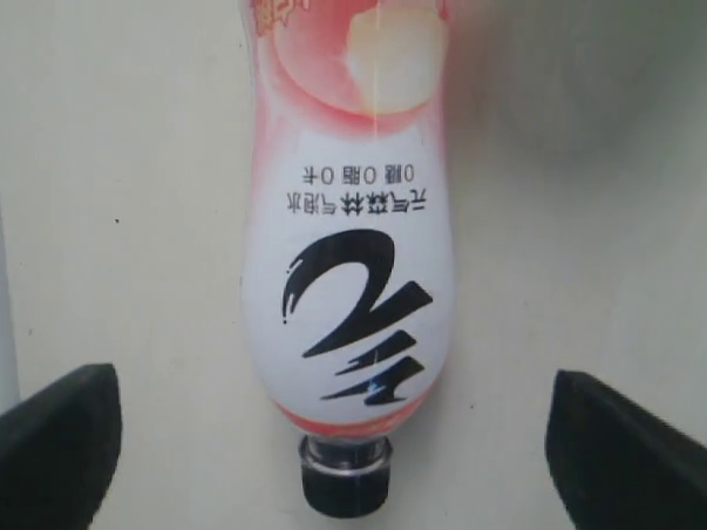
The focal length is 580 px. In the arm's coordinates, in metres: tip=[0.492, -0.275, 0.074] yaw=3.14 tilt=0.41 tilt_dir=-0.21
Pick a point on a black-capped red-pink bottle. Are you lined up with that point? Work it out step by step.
Black-capped red-pink bottle: pixel (349, 283)
Spot straight below the gripper: (396, 341)
Error right in the image ≈ -0.012 m
Error up in the image ≈ 0.016 m
Image right, in the arm's axes = (cos(yaw), sin(yaw)) = (cos(3.14), sin(3.14)) = (-1.000, 0.002)
Image up, in the arm's axes = (-sin(yaw), cos(yaw)) = (-0.002, -1.000)
Move = error right × image right + error up × image up = -0.012 × (-1.000, 0.002) + 0.016 × (-0.002, -1.000) = (0.012, -0.016) m
Goal = tip + move = (0.492, -0.275) + (0.012, -0.016) = (0.504, -0.291) m
Distance to move = √(0.012² + (-0.016)²) = 0.02000 m
Lined up (within 0.02 m)? 0.02000 ≥ 0.02, so no
